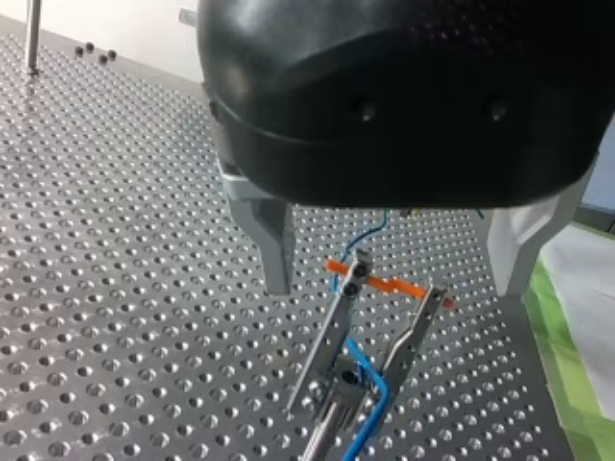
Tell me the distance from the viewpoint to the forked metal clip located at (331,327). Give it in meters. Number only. 0.18
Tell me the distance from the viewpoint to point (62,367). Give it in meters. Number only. 0.32
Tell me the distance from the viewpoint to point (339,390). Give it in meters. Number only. 0.19
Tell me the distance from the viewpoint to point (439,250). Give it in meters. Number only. 0.58
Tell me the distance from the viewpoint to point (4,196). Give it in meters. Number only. 0.44
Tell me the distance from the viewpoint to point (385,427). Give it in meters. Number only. 0.35
